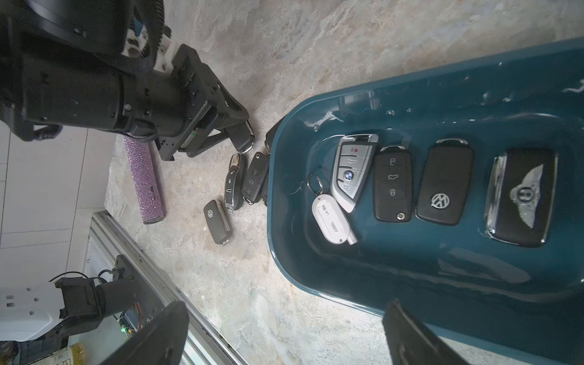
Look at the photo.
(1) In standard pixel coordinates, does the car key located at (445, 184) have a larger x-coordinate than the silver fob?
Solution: yes
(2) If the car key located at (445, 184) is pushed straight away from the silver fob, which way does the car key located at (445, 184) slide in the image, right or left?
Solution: right
